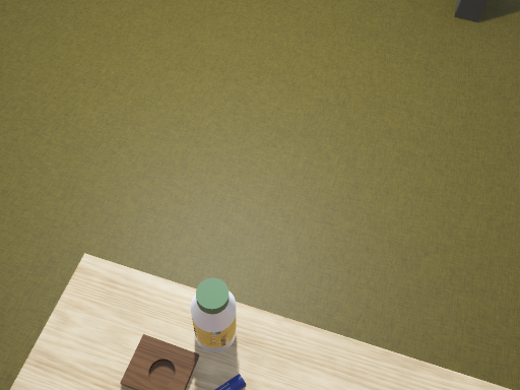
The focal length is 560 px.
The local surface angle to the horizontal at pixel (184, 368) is 0°.
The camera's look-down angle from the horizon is 57°.
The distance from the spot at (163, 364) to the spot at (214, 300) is 5 inches.
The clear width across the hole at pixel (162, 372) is 1 inch.
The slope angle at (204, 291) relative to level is 0°.
